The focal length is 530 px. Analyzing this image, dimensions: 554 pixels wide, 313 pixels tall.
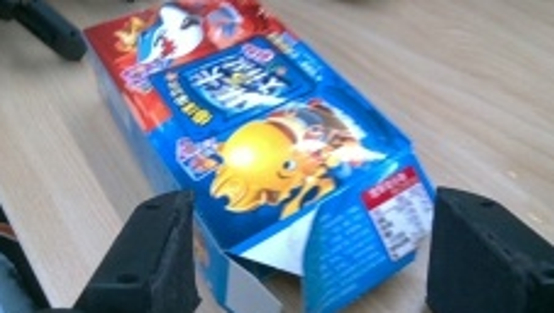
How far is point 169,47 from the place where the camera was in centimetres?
26.3

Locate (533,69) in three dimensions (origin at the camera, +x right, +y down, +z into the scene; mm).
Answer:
(150, -50, 317)

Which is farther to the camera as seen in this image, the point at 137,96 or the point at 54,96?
the point at 54,96

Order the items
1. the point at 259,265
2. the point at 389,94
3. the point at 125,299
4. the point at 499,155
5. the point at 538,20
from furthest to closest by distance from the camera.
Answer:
1. the point at 538,20
2. the point at 389,94
3. the point at 499,155
4. the point at 259,265
5. the point at 125,299

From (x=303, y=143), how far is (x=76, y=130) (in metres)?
0.140

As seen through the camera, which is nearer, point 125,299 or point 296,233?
point 125,299

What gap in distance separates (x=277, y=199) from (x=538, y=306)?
0.136 m

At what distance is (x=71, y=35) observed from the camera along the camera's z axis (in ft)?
1.014

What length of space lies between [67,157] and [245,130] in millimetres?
111

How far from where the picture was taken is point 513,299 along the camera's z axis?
0.241 feet

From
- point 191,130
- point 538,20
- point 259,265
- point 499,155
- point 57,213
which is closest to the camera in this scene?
point 259,265

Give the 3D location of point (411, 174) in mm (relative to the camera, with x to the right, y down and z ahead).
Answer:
(54, 8, 215)

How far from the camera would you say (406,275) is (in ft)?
0.751

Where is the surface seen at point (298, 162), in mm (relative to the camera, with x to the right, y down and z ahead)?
(9, 3, 212)

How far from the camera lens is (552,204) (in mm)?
252

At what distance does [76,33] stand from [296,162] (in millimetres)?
173

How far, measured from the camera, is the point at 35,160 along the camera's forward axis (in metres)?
0.276

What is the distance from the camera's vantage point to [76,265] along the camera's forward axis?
9.20 inches

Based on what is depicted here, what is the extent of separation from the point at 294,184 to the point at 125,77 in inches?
3.90

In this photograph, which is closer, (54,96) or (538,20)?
(54,96)

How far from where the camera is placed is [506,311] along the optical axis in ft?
0.247

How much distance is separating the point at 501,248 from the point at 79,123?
0.260 metres

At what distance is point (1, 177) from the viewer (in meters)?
0.269
